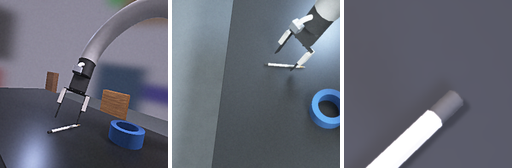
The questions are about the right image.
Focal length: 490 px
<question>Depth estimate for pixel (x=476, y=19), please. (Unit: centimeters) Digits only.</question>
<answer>22.9</answer>
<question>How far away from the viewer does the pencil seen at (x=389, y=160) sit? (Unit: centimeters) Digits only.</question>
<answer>19.3</answer>
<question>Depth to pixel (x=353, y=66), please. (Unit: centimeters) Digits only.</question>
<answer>21.0</answer>
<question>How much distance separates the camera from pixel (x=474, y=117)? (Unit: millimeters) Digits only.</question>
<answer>215</answer>
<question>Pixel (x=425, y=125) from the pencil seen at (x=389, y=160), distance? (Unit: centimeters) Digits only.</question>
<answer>2.1</answer>
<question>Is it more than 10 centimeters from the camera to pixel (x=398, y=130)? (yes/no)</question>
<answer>Yes</answer>
